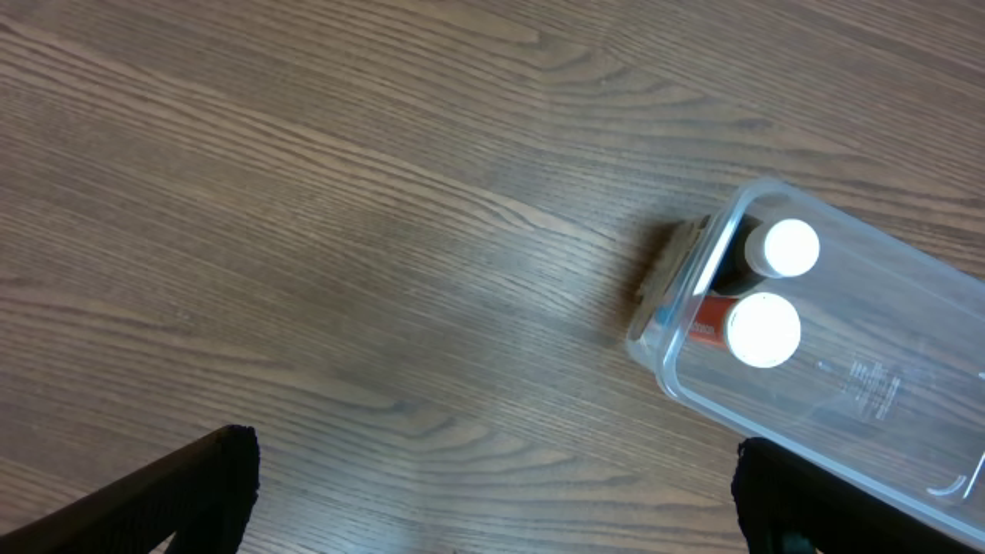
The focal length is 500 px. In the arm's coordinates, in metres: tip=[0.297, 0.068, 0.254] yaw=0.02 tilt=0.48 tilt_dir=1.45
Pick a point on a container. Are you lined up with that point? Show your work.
Container: pixel (870, 405)
Going straight down, the gripper lands at: (465, 332)
Gap right in the image ≈ 0.308 m
Gap up in the image ≈ -0.054 m
Image right, in the arm's axes = (cos(yaw), sin(yaw)) = (cos(0.02), sin(0.02)) = (1.000, 0.020)
Image up, in the arm's axes = (-sin(yaw), cos(yaw)) = (-0.020, 1.000)
Move = gap right × image right + gap up × image up = 0.308 × (1.000, 0.020) + (-0.054) × (-0.020, 1.000) = (0.309, -0.048) m
New position = tip + move = (0.297, 0.068) + (0.309, -0.048) = (0.606, 0.020) m
Distance to move = √(0.309² + (-0.048)²) = 0.313 m
Lined up (within 0.02 m)? 0.313 ≥ 0.02, so no
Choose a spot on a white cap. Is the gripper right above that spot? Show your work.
White cap: pixel (764, 320)
Going straight down, the gripper lands at: (465, 332)
Gap right in the image ≈ 0.141 m
Gap up in the image ≈ 0.017 m
Image right, in the arm's axes = (cos(yaw), sin(yaw)) = (cos(0.02), sin(0.02)) = (1.000, 0.020)
Image up, in the arm's axes = (-sin(yaw), cos(yaw)) = (-0.020, 1.000)
Move = gap right × image right + gap up × image up = 0.141 × (1.000, 0.020) + 0.017 × (-0.020, 1.000) = (0.141, 0.020) m
New position = tip + move = (0.297, 0.068) + (0.141, 0.020) = (0.438, 0.088) m
Distance to move = √(0.141² + 0.020²) = 0.142 m
Lined up (within 0.02 m)? 0.142 ≥ 0.02, so no
